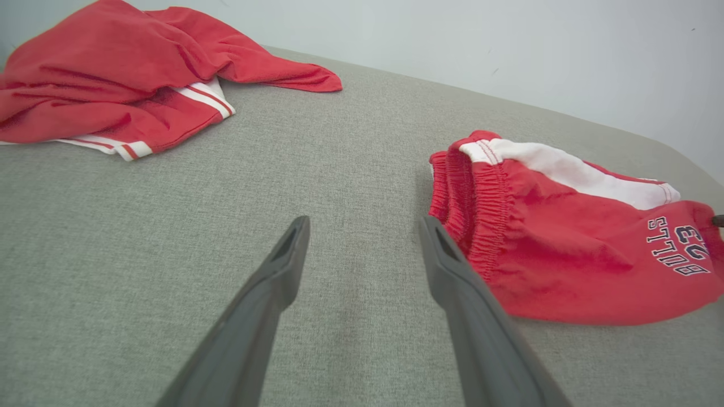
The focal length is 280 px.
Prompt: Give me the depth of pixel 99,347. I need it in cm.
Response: 12.8cm

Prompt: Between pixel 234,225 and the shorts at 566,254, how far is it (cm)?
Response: 21.5cm

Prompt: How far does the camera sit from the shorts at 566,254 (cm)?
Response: 17.7cm

